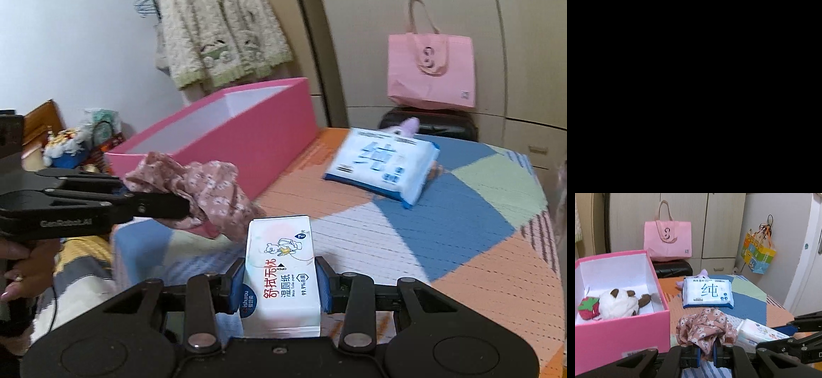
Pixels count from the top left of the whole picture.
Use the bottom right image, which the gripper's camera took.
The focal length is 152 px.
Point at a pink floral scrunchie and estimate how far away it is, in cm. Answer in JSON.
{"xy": [706, 328], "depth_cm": 12.0}
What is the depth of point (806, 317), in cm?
21.7
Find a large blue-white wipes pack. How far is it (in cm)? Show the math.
Pixel: (708, 293)
Edges: (682, 292), (732, 293)
Apparent size = sqrt((732 - 682)**2 + (293 - 292)**2) = 50 px
Real size ~ 12.4 cm
Distance from the camera = focal length * real size / apparent size = 152 * 12.4 / 50 = 37.7 cm
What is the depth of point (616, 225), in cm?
77.4
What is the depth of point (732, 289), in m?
0.47
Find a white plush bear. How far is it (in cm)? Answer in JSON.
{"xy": [618, 304], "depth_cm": 23.9}
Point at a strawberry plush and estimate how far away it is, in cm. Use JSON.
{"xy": [587, 310], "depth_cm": 24.7}
